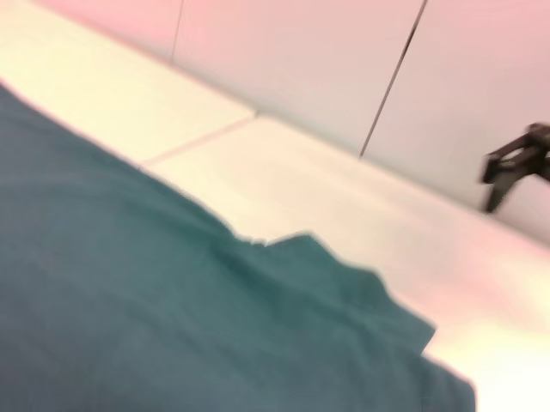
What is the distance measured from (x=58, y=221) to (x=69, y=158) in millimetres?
115

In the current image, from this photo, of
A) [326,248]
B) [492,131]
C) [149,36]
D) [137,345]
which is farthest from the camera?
[149,36]

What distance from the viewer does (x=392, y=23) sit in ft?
2.36

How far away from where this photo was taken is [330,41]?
769mm

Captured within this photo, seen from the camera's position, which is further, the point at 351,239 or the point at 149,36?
the point at 149,36

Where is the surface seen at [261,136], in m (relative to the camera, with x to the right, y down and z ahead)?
(-0.011, -0.108, 0.775)

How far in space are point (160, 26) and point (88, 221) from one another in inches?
20.68

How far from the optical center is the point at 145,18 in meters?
0.91

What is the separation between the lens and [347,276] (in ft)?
1.70

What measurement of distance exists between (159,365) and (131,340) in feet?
0.10

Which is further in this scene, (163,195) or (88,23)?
(88,23)

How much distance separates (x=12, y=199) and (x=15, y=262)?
0.09 m

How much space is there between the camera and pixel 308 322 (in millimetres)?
454

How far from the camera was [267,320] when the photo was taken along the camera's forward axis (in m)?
0.44

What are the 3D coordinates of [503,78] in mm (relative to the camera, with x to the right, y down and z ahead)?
(302, -168, 683)

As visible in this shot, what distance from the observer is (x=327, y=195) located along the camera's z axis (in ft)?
2.22

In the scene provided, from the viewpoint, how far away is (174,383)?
36.8 cm

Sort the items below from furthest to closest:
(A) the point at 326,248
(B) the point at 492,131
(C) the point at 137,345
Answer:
(B) the point at 492,131 > (A) the point at 326,248 > (C) the point at 137,345

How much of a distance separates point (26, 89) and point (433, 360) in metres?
0.58

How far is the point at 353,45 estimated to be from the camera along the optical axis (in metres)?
0.76

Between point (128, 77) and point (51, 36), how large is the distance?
168mm

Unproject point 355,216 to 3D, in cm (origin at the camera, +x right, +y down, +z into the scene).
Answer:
(10.7, 1.0, 64.8)

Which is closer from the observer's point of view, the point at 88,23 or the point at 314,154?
the point at 314,154
